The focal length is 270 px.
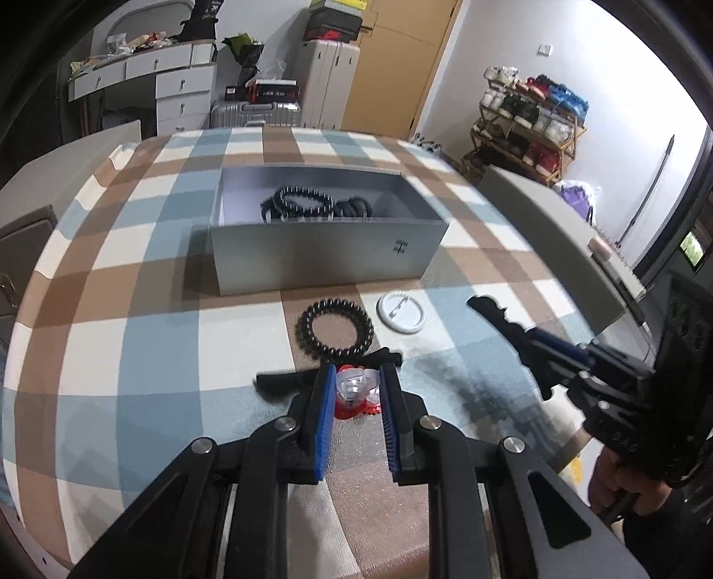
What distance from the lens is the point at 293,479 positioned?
0.216ft

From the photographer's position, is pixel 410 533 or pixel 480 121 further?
pixel 480 121

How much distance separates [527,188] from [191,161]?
0.667 m

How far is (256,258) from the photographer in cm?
17.5

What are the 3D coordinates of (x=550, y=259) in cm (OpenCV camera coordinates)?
(36.5, -8.6, 42.1)

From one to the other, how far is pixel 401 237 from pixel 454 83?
8.047ft

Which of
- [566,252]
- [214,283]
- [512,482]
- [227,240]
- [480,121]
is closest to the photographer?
[512,482]

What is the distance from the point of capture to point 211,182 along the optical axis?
291mm

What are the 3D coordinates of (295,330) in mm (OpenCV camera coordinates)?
(-43, 18, 189)

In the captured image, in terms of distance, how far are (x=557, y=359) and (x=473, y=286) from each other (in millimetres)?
145

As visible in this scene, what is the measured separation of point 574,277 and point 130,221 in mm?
663

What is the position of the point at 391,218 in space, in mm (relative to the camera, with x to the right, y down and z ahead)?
(37, -95, 289)

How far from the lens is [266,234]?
0.535 feet

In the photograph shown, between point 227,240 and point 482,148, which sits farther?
point 482,148

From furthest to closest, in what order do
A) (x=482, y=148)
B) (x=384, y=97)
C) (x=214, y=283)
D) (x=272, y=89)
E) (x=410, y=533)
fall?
(x=384, y=97) > (x=482, y=148) > (x=272, y=89) > (x=214, y=283) > (x=410, y=533)

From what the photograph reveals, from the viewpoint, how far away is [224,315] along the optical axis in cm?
18.1

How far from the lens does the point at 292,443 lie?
7.4 cm

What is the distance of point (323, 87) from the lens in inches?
48.07

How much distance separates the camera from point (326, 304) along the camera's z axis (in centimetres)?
20.3

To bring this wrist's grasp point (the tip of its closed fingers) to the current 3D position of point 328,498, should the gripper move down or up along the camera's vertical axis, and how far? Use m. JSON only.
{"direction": "down", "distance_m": 0.072}

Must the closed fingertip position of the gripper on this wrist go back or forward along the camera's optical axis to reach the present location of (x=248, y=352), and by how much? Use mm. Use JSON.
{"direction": "forward", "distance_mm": 39}

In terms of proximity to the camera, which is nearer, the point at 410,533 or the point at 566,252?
the point at 410,533

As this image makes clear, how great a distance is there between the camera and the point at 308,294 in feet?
0.697

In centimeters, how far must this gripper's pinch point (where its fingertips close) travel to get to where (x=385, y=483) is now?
7.1

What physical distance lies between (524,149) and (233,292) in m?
1.686

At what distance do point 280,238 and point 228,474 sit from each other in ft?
0.466

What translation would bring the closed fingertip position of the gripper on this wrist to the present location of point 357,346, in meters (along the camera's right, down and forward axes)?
(0.000, -0.006, 0.055)
